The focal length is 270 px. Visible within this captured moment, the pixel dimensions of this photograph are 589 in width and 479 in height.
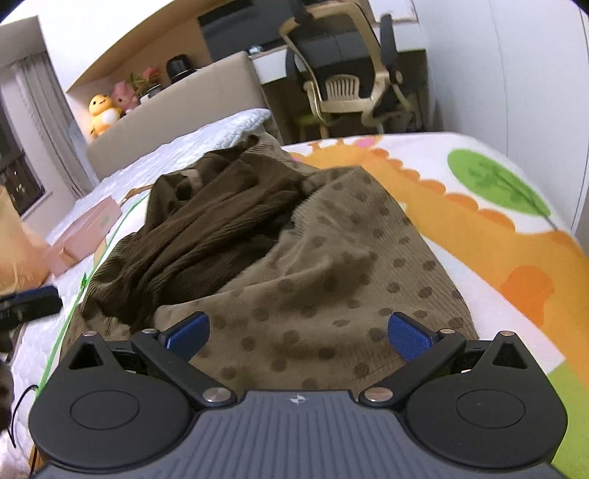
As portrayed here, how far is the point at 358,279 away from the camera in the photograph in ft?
0.661

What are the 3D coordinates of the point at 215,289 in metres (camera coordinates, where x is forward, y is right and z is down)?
(0.228, -0.072, 0.035)

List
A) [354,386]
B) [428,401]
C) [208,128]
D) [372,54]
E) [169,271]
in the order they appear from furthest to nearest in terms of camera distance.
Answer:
[208,128]
[372,54]
[169,271]
[354,386]
[428,401]

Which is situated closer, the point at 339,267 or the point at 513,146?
the point at 339,267

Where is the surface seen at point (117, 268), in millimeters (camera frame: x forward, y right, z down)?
(307, -241, 25)

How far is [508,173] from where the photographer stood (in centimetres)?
28.1

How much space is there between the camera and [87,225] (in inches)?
20.64

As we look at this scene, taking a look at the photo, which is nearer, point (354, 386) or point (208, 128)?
point (354, 386)

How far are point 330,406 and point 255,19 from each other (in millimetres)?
2009

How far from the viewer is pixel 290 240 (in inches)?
9.40

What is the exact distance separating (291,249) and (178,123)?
1.597 m

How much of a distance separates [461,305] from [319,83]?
4.480 feet

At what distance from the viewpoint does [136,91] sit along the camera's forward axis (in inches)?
63.16

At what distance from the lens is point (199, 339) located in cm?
11.3

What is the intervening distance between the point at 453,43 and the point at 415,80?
0.552m

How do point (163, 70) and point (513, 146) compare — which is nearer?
point (513, 146)

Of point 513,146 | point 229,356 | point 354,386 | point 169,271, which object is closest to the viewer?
point 354,386

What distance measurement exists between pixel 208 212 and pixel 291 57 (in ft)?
4.240

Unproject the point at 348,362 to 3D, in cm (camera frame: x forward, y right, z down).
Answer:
(15.7, 3.0, 6.9)

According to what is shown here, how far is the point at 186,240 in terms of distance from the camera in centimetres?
24.8

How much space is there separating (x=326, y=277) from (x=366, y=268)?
0.040m

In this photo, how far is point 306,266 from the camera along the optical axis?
0.643 ft

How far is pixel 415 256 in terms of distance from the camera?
0.682 ft
